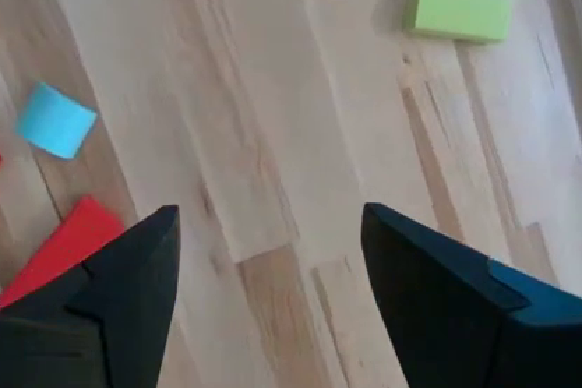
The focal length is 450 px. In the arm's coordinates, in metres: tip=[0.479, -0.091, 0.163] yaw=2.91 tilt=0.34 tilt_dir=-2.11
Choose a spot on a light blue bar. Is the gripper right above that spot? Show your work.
Light blue bar: pixel (55, 122)
Where the gripper would land: (221, 167)
Offset right in the picture ≈ -0.092 m
Offset up in the picture ≈ 0.025 m
Picture right, in the arm's axes = (cos(yaw), sin(yaw)) = (cos(2.91), sin(2.91)) = (-0.973, 0.230)
Picture up, in the arm's axes = (-sin(yaw), cos(yaw)) = (-0.230, -0.973)
Move = offset right × picture right + offset up × picture up = -0.092 × (-0.973, 0.230) + 0.025 × (-0.230, -0.973) = (0.084, -0.045) m
Goal = tip + move = (0.479, -0.091) + (0.084, -0.045) = (0.563, -0.136) m
Length of the move = √(0.084² + (-0.045)²) = 0.095 m
Lined up (within 0.02 m)? 0.095 ≥ 0.02, so no
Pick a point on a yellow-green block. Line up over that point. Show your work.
Yellow-green block: pixel (455, 11)
Where the gripper would land: (221, 167)
Offset right in the picture ≈ 0.140 m
Offset up in the picture ≈ 0.095 m
Picture right, in the arm's axes = (cos(yaw), sin(yaw)) = (cos(2.91), sin(2.91)) = (-0.973, 0.230)
Picture up, in the arm's axes = (-sin(yaw), cos(yaw)) = (-0.230, -0.973)
Move = offset right × picture right + offset up × picture up = 0.140 × (-0.973, 0.230) + 0.095 × (-0.230, -0.973) = (-0.158, -0.060) m
Goal = tip + move = (0.479, -0.091) + (-0.158, -0.060) = (0.321, -0.151) m
Length of the move = √((-0.158)² + (-0.060)²) = 0.169 m
Already lined up (within 0.02 m)? 0.169 ≥ 0.02, so no
